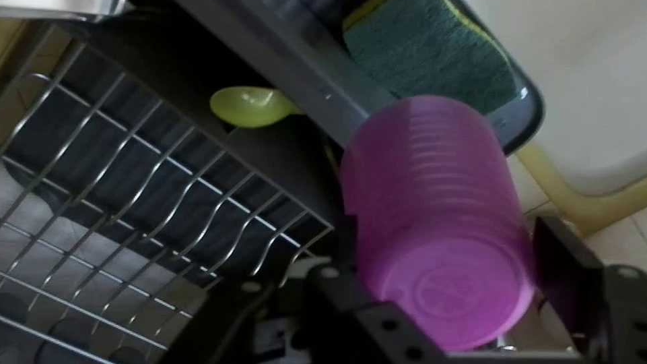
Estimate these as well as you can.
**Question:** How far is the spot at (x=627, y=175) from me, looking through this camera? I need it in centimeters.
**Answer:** About 48.5 cm from the camera.

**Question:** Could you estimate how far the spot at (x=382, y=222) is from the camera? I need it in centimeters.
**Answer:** Somewhere near 15.5 cm.

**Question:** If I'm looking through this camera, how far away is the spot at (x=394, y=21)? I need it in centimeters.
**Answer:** 31.3 cm, roughly.

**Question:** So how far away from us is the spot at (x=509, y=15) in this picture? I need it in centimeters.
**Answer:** I'd say 55.0 cm.

